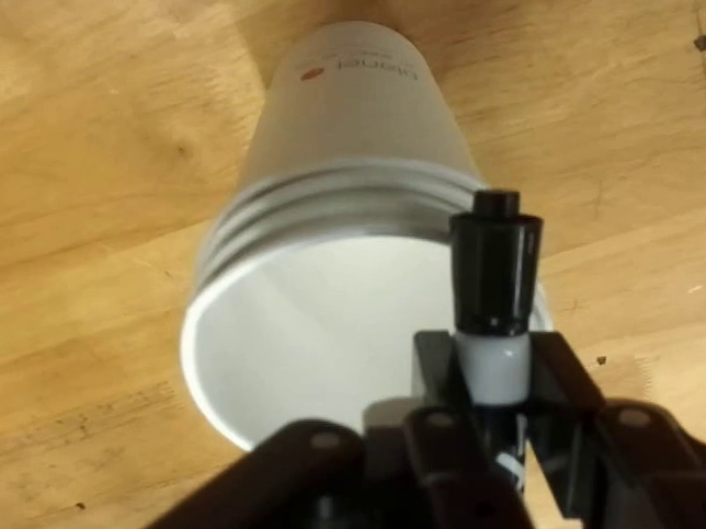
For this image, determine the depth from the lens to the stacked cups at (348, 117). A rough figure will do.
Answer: The distance between the lens and the stacked cups at (348, 117) is 20 centimetres.
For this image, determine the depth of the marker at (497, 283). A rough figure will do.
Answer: The distance between the lens and the marker at (497, 283) is 15 centimetres.
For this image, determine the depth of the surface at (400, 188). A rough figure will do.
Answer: The distance between the lens and the surface at (400, 188) is 18 centimetres.
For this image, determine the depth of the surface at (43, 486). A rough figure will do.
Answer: The distance between the lens and the surface at (43, 486) is 45 centimetres.
